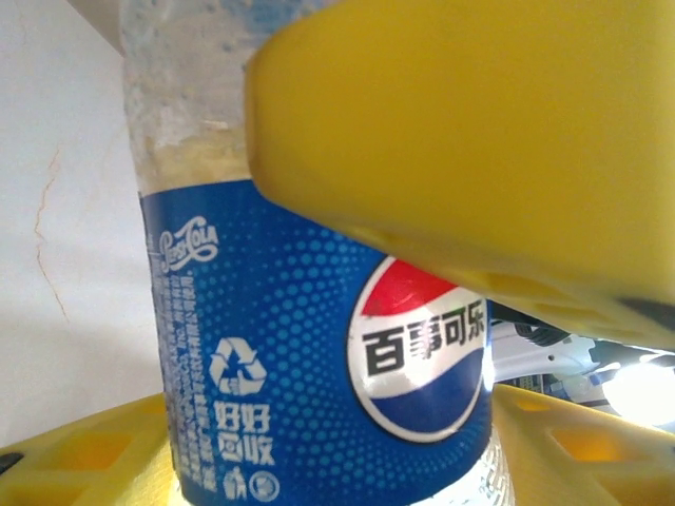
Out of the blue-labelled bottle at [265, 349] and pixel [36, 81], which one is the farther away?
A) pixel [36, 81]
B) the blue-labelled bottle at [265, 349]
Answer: A
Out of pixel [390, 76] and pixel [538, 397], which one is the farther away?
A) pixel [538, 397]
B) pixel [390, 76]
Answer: A
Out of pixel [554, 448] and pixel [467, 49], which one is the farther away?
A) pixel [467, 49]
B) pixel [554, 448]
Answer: B
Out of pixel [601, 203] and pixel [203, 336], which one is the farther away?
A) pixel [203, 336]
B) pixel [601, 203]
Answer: A
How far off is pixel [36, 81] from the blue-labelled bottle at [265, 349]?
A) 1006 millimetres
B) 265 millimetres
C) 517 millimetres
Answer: C
